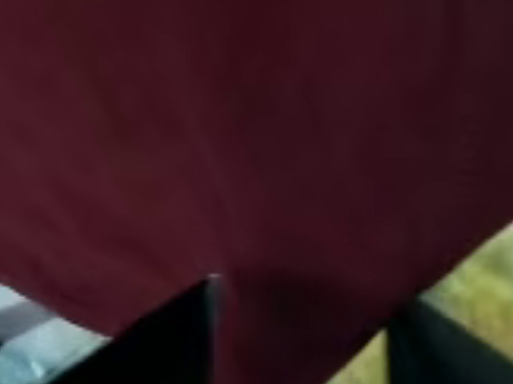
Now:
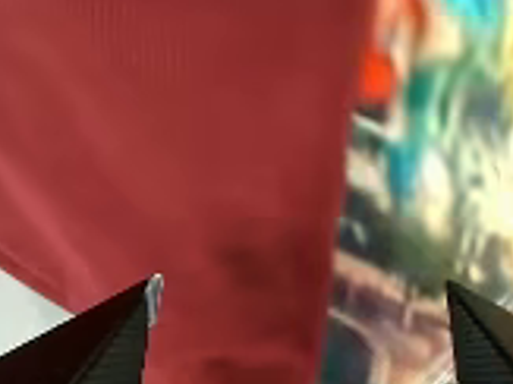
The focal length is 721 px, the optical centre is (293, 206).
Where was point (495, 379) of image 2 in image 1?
on the gripper
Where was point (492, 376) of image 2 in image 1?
on the gripper
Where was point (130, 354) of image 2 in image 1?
on the gripper
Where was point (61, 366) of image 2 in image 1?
on the gripper
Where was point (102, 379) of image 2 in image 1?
on the gripper
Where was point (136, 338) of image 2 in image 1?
on the gripper
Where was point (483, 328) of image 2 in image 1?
on the gripper
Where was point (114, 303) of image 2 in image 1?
on the gripper
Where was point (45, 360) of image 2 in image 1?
on the gripper
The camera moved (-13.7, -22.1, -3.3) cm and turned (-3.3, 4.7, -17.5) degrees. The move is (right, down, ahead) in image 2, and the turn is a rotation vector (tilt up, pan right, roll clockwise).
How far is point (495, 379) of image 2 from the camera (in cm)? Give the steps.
In image 1: it moves with the camera, so can't triangulate
Depth ≈ 16.2 cm
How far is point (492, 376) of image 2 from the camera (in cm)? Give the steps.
In image 1: it moves with the camera, so can't triangulate
Depth ≈ 16.4 cm
